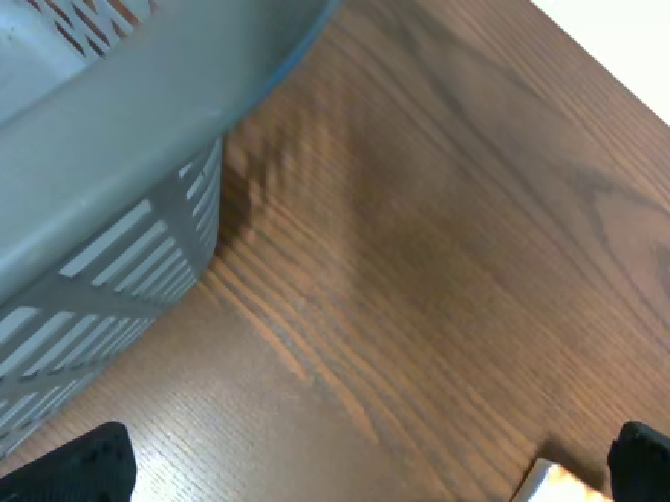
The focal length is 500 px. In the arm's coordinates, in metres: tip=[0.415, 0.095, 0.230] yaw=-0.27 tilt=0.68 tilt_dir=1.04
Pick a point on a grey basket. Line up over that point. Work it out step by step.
Grey basket: pixel (46, 198)
Where the gripper would land: (290, 397)
Error right in the picture ≈ -0.054 m
Error up in the picture ≈ 0.041 m
Picture right, in the arm's axes = (cos(yaw), sin(yaw)) = (cos(-0.27), sin(-0.27)) = (0.964, -0.267)
Picture up, in the arm's axes = (-sin(yaw), cos(yaw)) = (0.267, 0.964)
Move = error right × picture right + error up × picture up = -0.054 × (0.964, -0.267) + 0.041 × (0.267, 0.964) = (-0.041, 0.054) m
Target = tip + move = (0.415, 0.095) + (-0.041, 0.054) = (0.374, 0.149) m
Length of the move = √((-0.041)² + 0.054²) = 0.068 m
Lined up before the move (within 0.02 m)? 0.068 ≥ 0.02, so no
